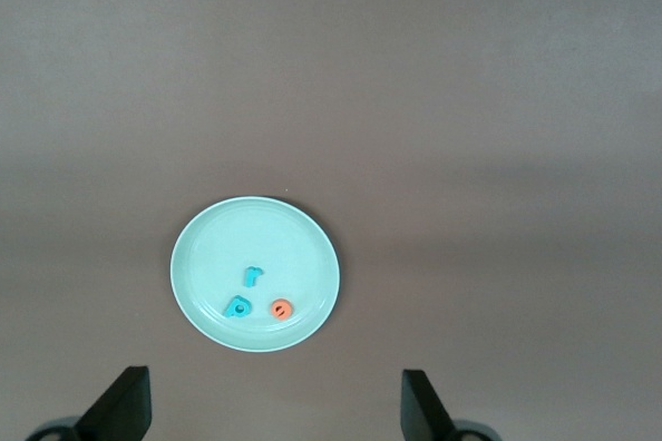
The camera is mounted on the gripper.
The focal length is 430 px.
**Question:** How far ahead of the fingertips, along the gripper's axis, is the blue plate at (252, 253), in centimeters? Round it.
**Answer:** 35 cm

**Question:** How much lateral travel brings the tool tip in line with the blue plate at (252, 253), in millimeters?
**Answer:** left by 52 mm

